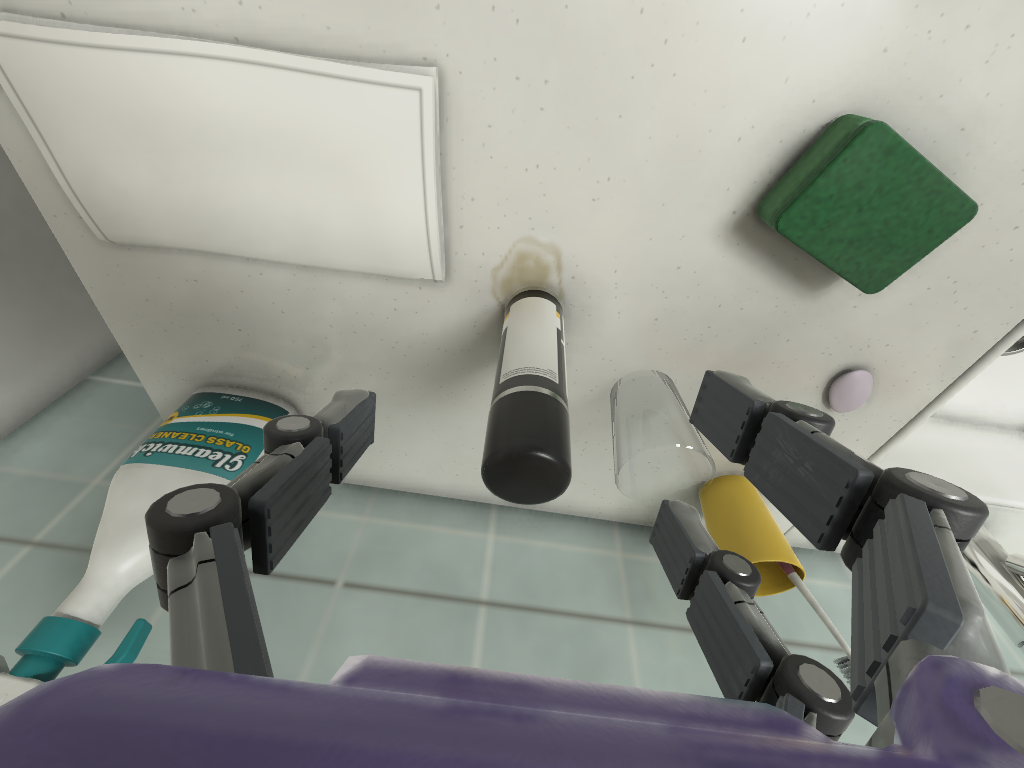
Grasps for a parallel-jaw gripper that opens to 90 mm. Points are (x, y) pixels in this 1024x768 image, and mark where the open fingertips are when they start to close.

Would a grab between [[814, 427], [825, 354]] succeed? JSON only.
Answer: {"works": false, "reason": "slips"}

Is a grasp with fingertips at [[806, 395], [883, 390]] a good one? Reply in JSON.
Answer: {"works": true}

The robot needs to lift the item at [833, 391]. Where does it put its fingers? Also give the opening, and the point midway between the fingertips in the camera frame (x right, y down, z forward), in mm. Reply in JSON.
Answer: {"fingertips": [[813, 393], [881, 384]], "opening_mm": 51, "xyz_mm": [291, 4, 354]}

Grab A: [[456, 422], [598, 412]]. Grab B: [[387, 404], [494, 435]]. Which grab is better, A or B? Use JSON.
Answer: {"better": "A", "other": "finger_hits_object"}

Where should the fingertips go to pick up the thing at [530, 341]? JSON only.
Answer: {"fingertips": [[468, 430], [587, 437]]}

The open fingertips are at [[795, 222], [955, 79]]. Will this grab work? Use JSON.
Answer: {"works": false, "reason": "finger_hits_object"}

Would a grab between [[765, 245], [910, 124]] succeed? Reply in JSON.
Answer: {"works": true}

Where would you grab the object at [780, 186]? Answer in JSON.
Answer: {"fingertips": [[789, 263], [925, 135]]}

